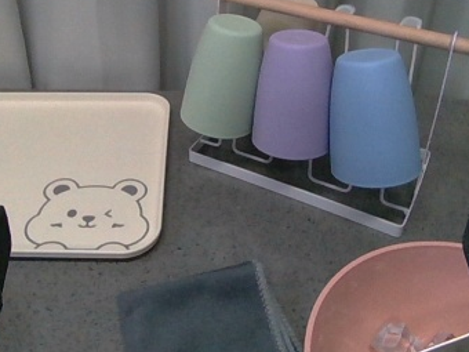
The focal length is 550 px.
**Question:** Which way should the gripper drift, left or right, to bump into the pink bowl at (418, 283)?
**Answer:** Right

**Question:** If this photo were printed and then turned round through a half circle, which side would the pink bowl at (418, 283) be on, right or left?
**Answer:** Left

